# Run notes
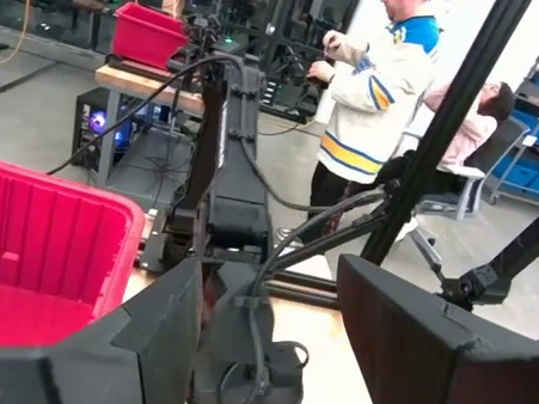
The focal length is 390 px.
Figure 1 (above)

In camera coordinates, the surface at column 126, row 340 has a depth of 0.06 m.
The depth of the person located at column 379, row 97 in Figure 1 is 1.59 m.
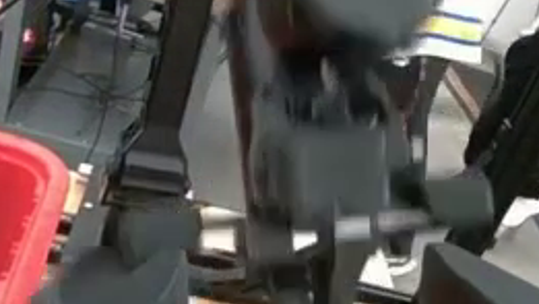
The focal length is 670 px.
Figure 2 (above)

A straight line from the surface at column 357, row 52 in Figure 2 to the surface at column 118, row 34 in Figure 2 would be 2.37 m long.
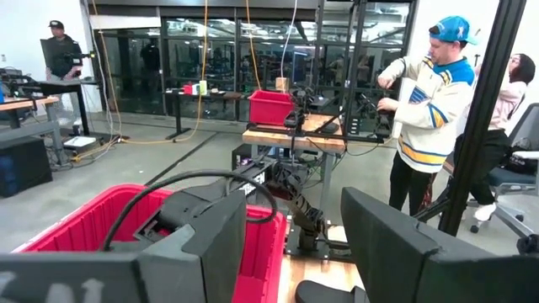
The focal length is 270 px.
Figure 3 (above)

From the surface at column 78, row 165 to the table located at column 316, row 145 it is 2.94 m.
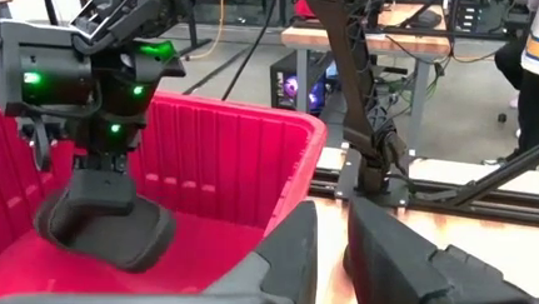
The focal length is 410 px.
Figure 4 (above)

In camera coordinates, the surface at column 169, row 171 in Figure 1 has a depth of 2.39 m.
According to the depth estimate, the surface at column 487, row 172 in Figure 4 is 0.80 m from the camera.
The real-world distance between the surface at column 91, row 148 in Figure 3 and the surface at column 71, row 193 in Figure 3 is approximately 1.17 m.
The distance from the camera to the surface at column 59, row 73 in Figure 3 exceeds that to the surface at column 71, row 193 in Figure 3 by 0.82 m.
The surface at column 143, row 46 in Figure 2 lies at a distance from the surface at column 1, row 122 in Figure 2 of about 0.90 m.
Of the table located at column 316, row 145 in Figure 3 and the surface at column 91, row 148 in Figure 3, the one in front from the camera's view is the table located at column 316, row 145 in Figure 3.
